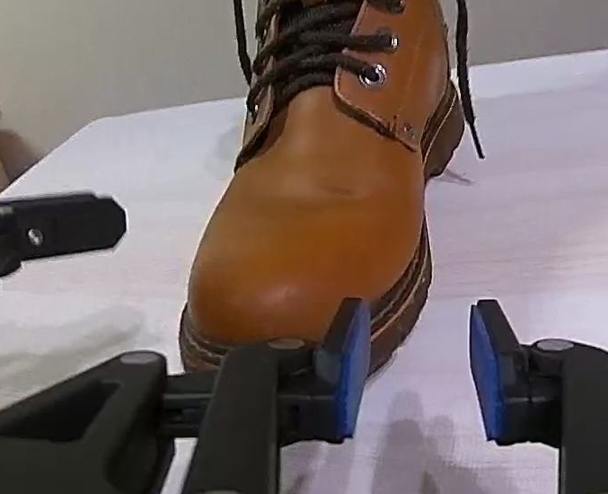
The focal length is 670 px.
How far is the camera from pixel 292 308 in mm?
221

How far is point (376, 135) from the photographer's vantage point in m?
0.259

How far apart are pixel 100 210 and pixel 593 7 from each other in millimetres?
1895

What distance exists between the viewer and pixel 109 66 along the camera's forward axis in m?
2.171

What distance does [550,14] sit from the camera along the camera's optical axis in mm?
1772

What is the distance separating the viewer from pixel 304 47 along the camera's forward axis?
0.273 meters

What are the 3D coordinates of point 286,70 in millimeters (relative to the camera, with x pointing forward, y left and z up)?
(275, 9, 74)

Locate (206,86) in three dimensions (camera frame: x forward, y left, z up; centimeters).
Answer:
(214.8, 33.4, 52.1)

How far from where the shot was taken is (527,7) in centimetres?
177.6

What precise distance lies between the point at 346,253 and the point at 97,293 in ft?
0.633

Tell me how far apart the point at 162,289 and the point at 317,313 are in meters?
0.154

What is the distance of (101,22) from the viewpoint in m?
2.071

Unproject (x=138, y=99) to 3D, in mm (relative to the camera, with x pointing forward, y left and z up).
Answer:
(2228, 586, 495)

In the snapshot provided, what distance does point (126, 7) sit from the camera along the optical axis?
2023 mm

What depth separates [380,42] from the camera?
0.259 m
